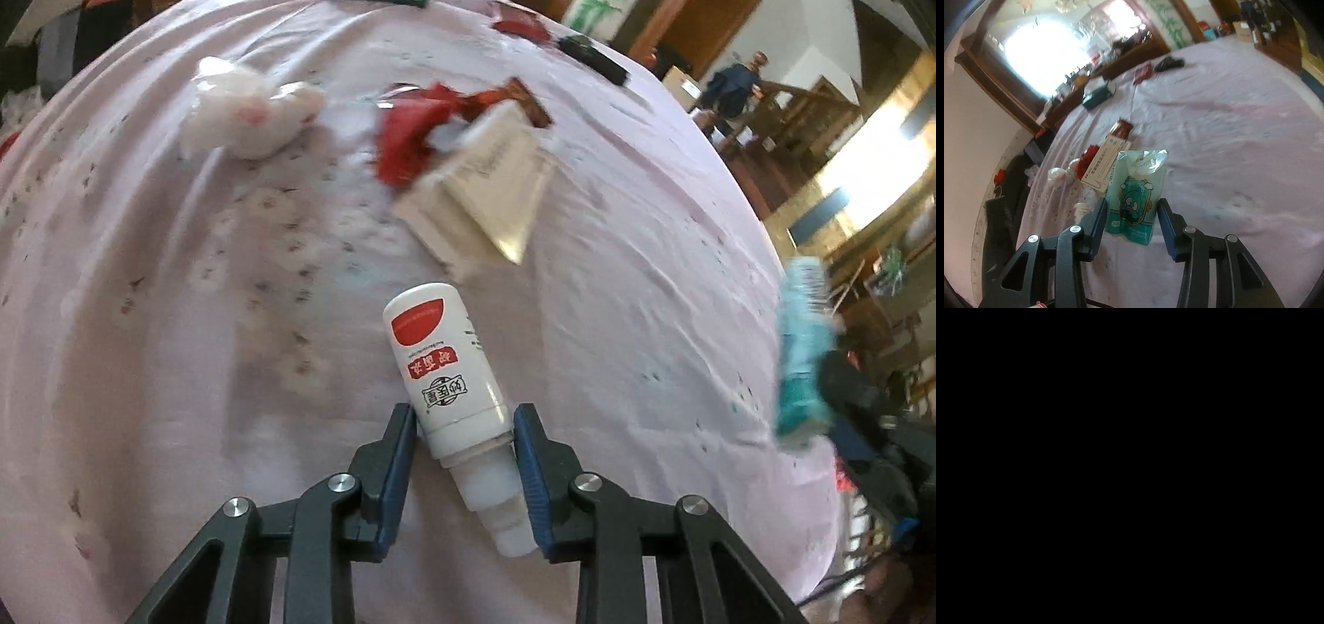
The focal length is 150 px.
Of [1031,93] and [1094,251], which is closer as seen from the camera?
[1094,251]

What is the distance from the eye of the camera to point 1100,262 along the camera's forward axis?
0.569 feet

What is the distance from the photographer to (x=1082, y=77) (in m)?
0.812

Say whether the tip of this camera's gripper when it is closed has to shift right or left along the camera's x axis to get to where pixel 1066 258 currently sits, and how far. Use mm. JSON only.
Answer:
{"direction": "left", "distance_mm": 30}

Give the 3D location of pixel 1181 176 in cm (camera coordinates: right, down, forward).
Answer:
(6.6, 1.6, 18.2)

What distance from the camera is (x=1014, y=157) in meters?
1.164

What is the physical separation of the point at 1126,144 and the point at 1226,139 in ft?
0.571

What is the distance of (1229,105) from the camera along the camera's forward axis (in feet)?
0.622

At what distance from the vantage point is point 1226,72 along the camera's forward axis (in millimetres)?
234

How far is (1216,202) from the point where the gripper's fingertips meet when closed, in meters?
0.092

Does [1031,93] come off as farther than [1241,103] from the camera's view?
Yes

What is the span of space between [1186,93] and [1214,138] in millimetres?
150

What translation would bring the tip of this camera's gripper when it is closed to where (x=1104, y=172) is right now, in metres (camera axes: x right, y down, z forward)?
(-0.047, -0.021, 0.114)

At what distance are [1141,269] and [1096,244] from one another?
4.26 inches

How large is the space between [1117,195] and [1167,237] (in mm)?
54

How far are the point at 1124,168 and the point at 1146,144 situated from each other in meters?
0.144

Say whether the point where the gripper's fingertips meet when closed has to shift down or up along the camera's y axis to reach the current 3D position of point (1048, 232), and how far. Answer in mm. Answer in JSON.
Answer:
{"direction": "down", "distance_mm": 130}

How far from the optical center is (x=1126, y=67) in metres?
0.726

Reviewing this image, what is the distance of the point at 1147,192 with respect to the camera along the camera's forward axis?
0.112 metres

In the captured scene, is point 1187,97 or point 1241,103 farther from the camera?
point 1187,97

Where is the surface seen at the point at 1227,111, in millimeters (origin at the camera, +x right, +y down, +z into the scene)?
(156, -84, 186)

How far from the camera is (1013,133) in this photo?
1.240 m

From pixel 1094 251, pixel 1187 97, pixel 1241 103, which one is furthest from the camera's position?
pixel 1187 97

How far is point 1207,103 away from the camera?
8.77 inches

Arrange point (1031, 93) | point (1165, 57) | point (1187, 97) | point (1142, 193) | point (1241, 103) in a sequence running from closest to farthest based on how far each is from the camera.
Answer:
1. point (1142, 193)
2. point (1241, 103)
3. point (1187, 97)
4. point (1165, 57)
5. point (1031, 93)

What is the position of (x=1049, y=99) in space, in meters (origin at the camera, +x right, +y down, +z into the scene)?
(-0.737, -0.581, 1.071)

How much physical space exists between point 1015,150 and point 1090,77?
120.2cm
